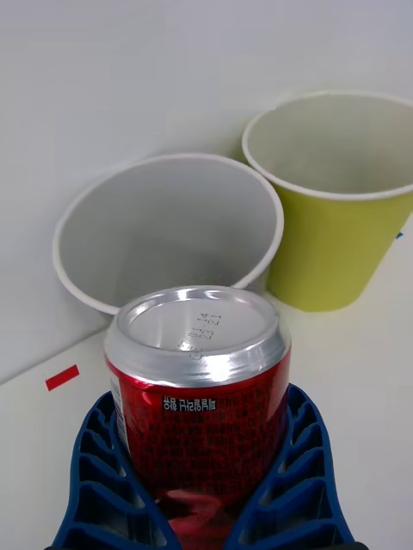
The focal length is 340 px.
[request] Any idea how far the surface at (x=120, y=242) is from the gray bin at (x=168, y=228)?
[reply] 2.5 inches
[request] distance the surface at (x=320, y=325) and the surface at (x=38, y=337)
[reply] 15.6 inches
[request] Is the gray bin at (x=168, y=228) nearer than 25 inches to the camera or not?
[reply] Yes
[request] Let me know the depth of the surface at (x=77, y=64).
[reply] 11.0 inches
[request] quick check: the surface at (x=49, y=91) or the surface at (x=38, y=337) closer to cam?
[reply] The surface at (x=49, y=91)
